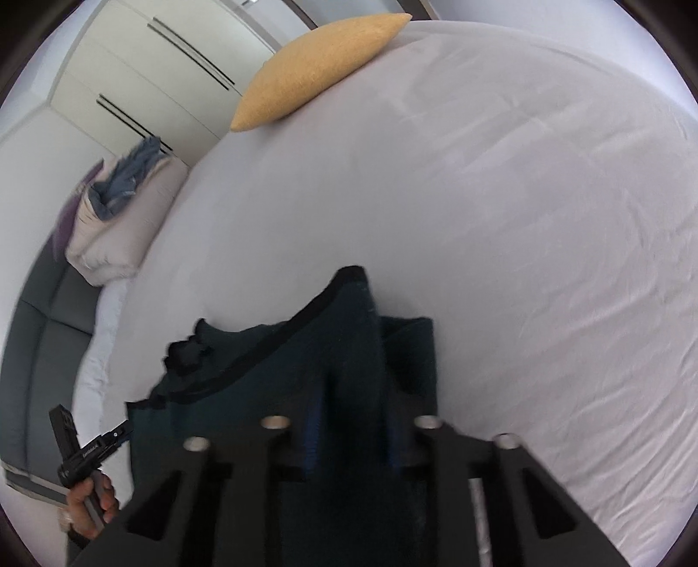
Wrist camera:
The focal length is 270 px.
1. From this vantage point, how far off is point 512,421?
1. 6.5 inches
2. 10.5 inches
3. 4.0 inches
3.
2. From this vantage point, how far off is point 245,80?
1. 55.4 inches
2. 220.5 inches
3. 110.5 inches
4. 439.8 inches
1.
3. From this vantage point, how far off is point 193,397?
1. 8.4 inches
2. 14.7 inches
1.
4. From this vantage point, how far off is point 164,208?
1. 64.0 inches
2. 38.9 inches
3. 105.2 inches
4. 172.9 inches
2.
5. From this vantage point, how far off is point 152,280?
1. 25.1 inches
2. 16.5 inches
1.
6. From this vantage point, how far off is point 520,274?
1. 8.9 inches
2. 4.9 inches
2.
